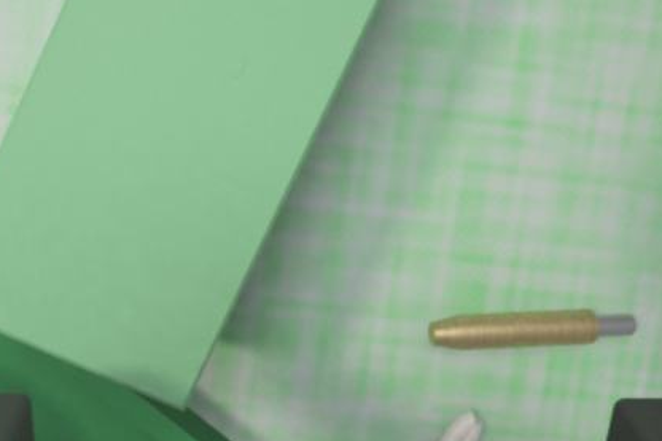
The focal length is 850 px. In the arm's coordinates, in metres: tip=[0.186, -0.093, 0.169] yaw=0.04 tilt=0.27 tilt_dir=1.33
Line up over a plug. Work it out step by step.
Plug: pixel (527, 328)
Spot straight below the gripper: (252, 308)
Error right in the image ≈ 0.065 m
Error up in the image ≈ -0.004 m
Image right, in the arm's axes = (cos(yaw), sin(yaw)) = (cos(0.04), sin(0.04)) = (0.999, 0.040)
Image up, in the arm's axes = (-sin(yaw), cos(yaw)) = (-0.040, 0.999)
Move = error right * image right + error up * image up = 0.065 * (0.999, 0.040) + (-0.004) * (-0.040, 0.999) = (0.065, -0.001) m
New position = tip + move = (0.186, -0.093) + (0.065, -0.001) = (0.251, -0.094) m
Distance to move = sqrt(0.065^2 + (-0.001)^2) = 0.065 m
Already lined up (within 0.02 m)? 0.065 >= 0.02, so no
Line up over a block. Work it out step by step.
Block: pixel (188, 81)
Spot straight below the gripper: (252, 308)
Error right in the image ≈ -0.018 m
Error up in the image ≈ 0.051 m
Image right, in the arm's axes = (cos(yaw), sin(yaw)) = (cos(0.04), sin(0.04)) = (0.999, 0.040)
Image up, in the arm's axes = (-sin(yaw), cos(yaw)) = (-0.040, 0.999)
Move = error right * image right + error up * image up = -0.018 * (0.999, 0.040) + 0.051 * (-0.040, 0.999) = (-0.020, 0.050) m
New position = tip + move = (0.186, -0.093) + (-0.020, 0.050) = (0.166, -0.043) m
Distance to move = sqrt((-0.020)^2 + 0.050^2) = 0.054 m
Already lined up (within 0.02 m)? 0.054 >= 0.02, so no
